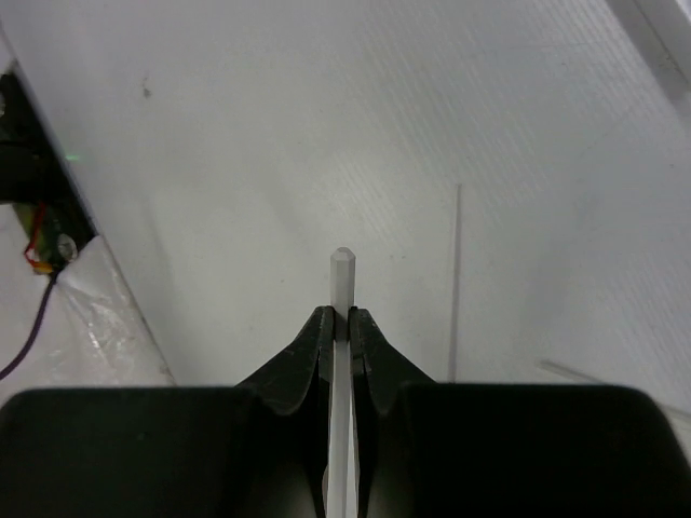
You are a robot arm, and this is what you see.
How far is the spot at pixel [287, 288] from me, looking through this camera?
A. 69 cm
B. 32 cm
=> B. 32 cm
Measure the spot at pixel [593, 136] to the spot at pixel [180, 370], straight line.
A. 81 cm
B. 55 cm
C. 38 cm
=> C. 38 cm
Of the spot at pixel [448, 190] and the spot at pixel [593, 136], which one is farther from the camera?
A. the spot at pixel [593, 136]
B. the spot at pixel [448, 190]
=> B. the spot at pixel [448, 190]
need distance the spot at pixel [100, 205] to the spot at pixel [287, 288]
A. 13 cm
B. 65 cm
C. 23 cm
D. 38 cm
=> C. 23 cm
What depth would a depth sensor at the camera report for the spot at pixel [503, 91]?
A. 23 cm
B. 42 cm
=> A. 23 cm
For the log: distance between the spot at pixel [448, 190] and the spot at pixel [206, 158]?
A. 19 cm
B. 42 cm
=> A. 19 cm
please estimate depth for the spot at pixel [206, 158]
A. 33 cm
B. 51 cm
C. 79 cm
=> A. 33 cm
quick q: the spot at pixel [100, 205] under 20 cm from the cam?
A. Yes
B. No
=> B. No
